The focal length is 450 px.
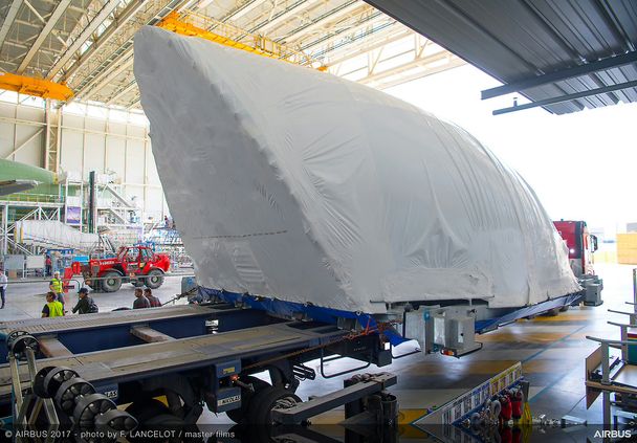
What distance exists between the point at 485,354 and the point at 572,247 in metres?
5.64

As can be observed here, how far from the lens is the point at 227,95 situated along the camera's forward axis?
14.3 ft

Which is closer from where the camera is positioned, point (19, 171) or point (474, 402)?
point (474, 402)

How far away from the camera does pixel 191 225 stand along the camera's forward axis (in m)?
6.48

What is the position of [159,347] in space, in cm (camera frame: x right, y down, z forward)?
(-152, 121, 433)

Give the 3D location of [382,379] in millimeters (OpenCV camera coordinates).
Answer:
(561, 1377, 3928)

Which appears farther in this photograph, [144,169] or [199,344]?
[144,169]

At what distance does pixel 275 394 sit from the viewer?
471cm

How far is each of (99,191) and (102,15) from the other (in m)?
19.1

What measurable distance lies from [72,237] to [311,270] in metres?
33.6

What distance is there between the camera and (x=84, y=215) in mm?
37781

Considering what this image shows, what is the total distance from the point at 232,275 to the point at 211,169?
1.56 m

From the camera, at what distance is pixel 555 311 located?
1405 cm

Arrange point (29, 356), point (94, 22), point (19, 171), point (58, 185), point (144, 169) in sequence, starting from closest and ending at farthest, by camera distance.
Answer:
point (29, 356) → point (94, 22) → point (19, 171) → point (58, 185) → point (144, 169)

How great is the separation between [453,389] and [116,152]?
1670 inches

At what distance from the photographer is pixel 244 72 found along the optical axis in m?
4.73

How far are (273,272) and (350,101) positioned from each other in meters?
2.22

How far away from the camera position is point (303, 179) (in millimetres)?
4469

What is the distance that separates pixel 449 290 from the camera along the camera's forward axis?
211 inches

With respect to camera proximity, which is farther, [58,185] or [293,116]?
[58,185]

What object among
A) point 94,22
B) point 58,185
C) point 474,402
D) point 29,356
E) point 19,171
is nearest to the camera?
point 29,356

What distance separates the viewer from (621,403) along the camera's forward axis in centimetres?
466

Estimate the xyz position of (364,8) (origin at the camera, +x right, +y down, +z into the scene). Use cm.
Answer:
(244, -1138, 2414)
